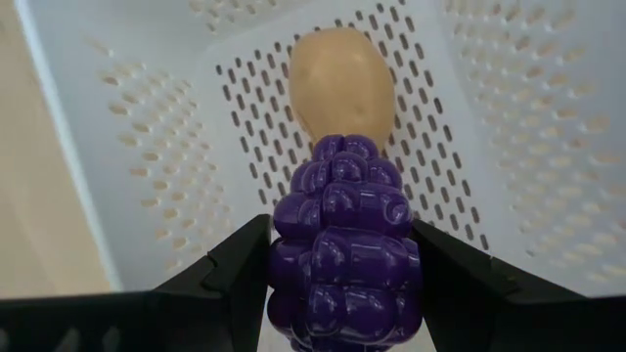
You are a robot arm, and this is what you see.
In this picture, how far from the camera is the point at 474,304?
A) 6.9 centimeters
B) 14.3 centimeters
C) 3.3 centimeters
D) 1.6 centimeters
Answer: A
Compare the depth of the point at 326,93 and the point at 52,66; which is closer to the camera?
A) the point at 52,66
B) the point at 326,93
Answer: A
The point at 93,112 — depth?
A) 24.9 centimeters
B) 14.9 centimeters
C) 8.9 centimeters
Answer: C
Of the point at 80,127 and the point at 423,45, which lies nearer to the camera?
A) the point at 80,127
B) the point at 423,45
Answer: A
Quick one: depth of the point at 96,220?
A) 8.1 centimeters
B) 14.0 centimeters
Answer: A
